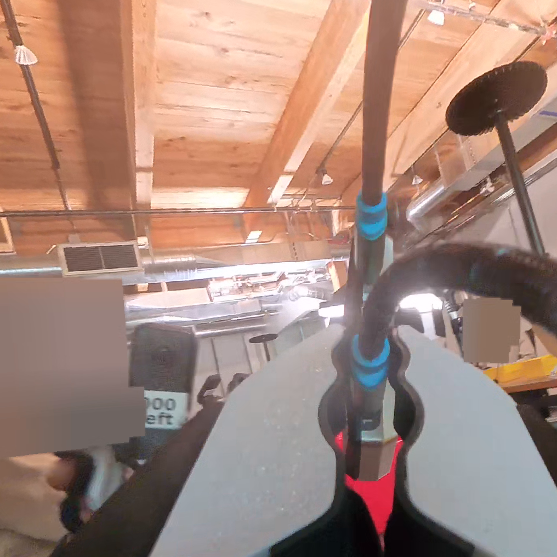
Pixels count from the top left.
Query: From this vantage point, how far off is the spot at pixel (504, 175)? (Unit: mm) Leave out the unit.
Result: 4346
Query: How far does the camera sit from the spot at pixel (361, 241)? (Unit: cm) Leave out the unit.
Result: 11.2
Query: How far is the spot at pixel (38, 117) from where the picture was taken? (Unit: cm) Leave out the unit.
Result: 386.1
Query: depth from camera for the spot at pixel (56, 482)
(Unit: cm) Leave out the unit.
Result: 22.4
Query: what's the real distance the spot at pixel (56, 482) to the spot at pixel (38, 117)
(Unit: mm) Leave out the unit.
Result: 4100
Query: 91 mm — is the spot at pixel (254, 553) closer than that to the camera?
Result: yes
